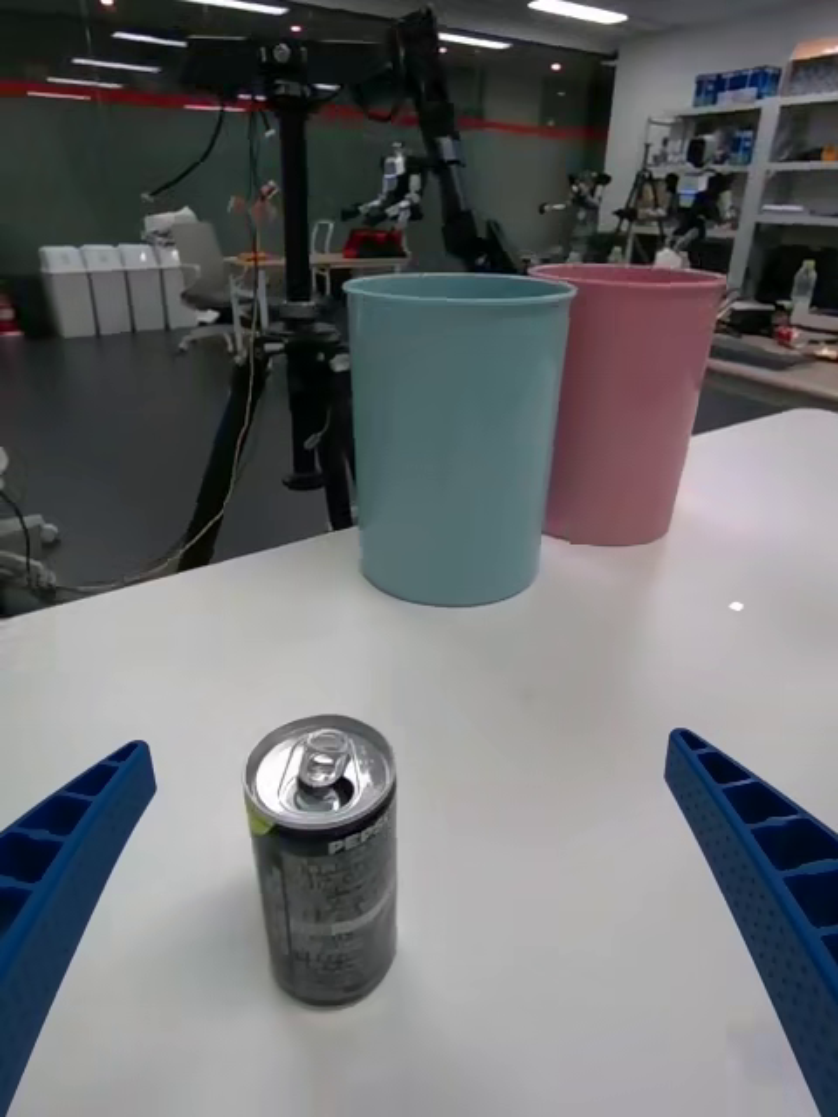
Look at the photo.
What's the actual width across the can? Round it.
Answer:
5 centimeters or so.
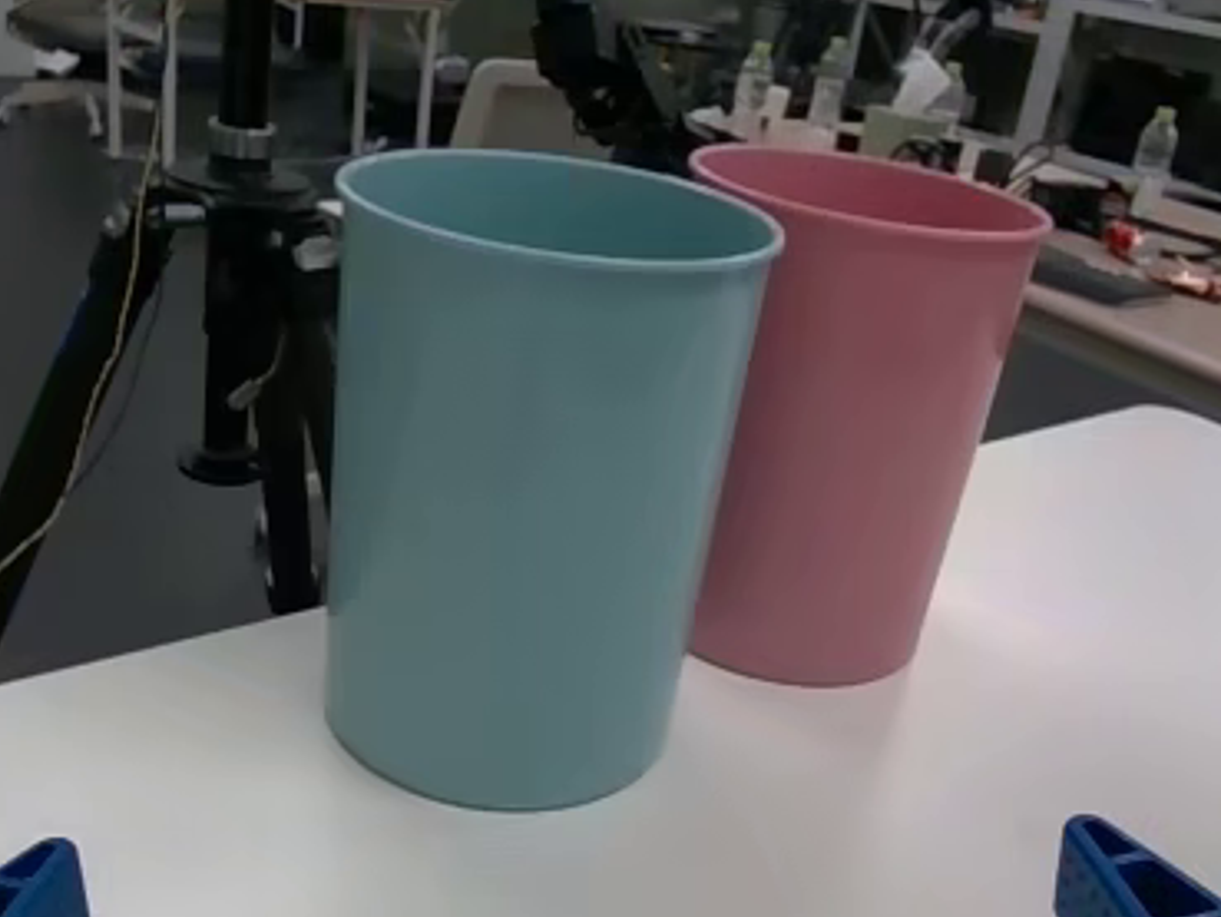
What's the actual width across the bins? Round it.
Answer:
14 centimeters or so.
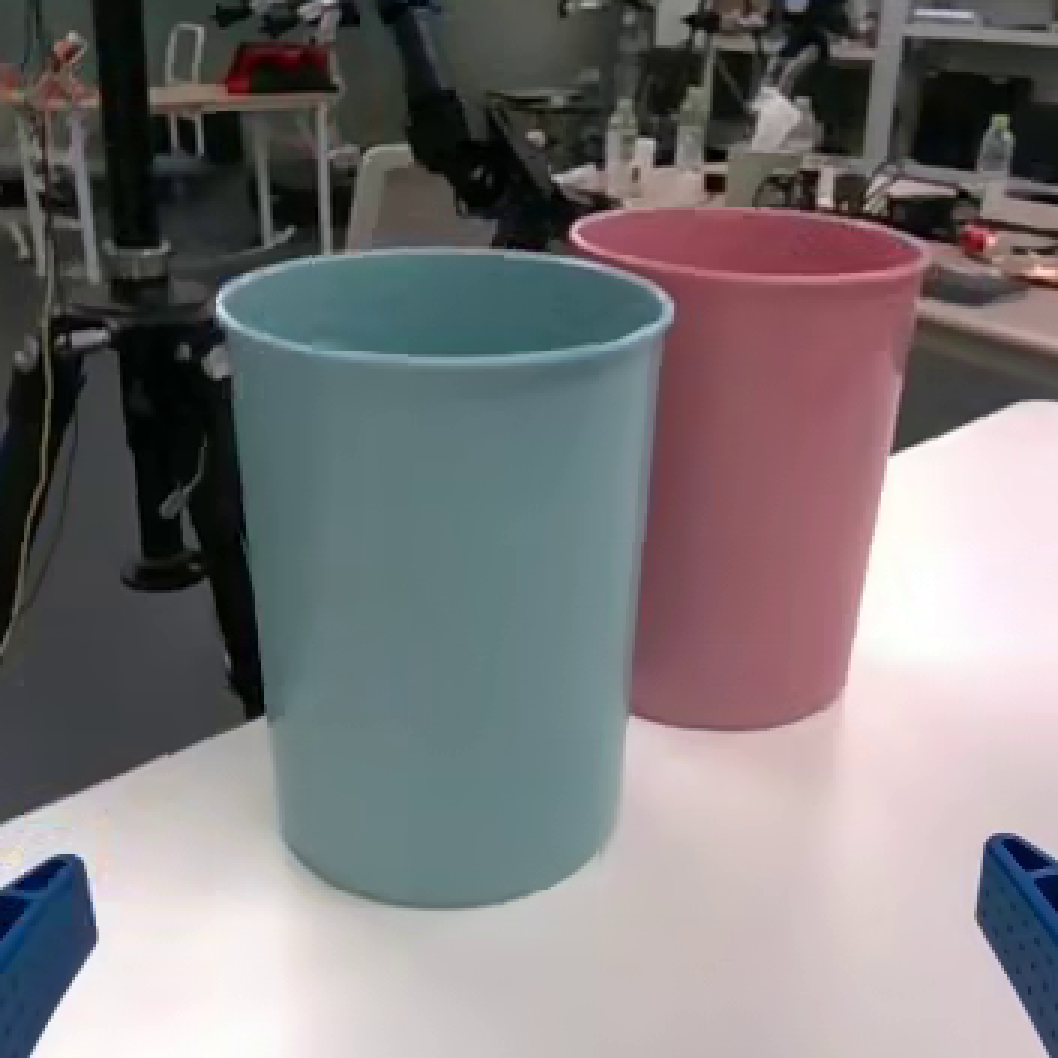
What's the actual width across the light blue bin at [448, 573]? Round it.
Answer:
14 centimeters or so.
